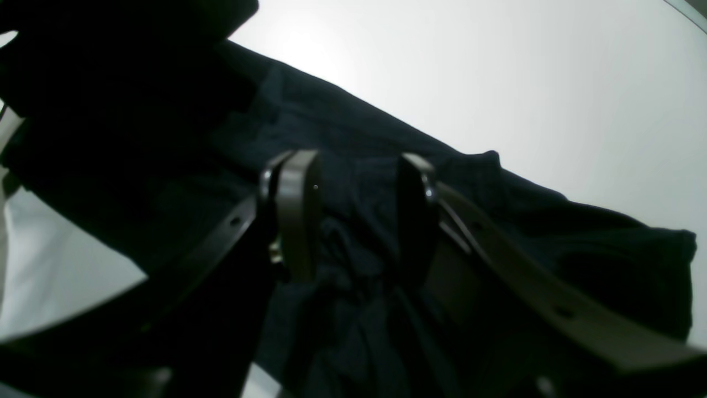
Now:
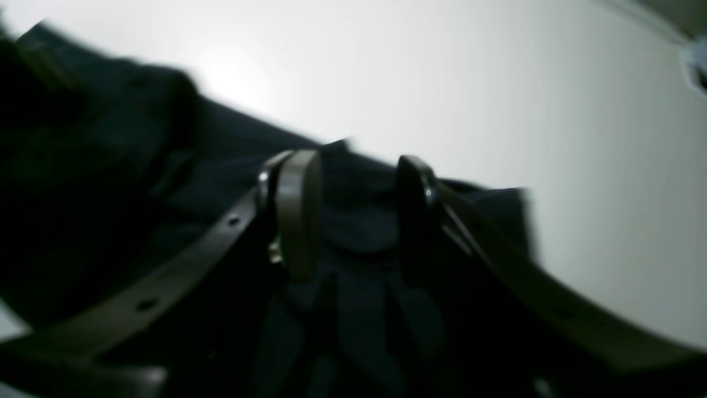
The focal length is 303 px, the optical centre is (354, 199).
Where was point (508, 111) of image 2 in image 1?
[681, 134]
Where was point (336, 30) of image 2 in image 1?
[481, 25]
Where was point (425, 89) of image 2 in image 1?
[580, 98]
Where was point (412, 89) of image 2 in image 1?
[565, 96]
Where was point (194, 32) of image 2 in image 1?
[338, 18]
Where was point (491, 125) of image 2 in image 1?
[659, 148]
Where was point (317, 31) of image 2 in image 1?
[462, 25]
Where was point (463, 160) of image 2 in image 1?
[623, 185]
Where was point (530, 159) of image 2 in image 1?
[706, 194]
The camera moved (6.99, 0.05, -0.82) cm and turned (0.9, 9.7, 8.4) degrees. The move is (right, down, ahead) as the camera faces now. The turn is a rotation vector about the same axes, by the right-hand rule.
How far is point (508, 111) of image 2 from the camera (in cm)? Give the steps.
Match in image 1: (681, 134)
Lens distortion: too large to triangulate
Estimated depth ≈ 32.4 cm
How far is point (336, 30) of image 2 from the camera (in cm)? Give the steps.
Match in image 1: (481, 25)
Lens distortion: small
Without the rotation = (481, 25) rotated by (-0.9, -9.7, -8.4) degrees = (399, 27)
Parallax in x = 399 - 336 = 63 px
Pixels from centre = 399 - 354 = 45 px
Depth = (focal length · move right - pixels from centre · move ahead) / parallax = (303 · 6.99 - 45 · (-0.82)) / 63 = (2117.97 - (-36.9)) / 63 = 2154.87 / 63 = 34.2 cm
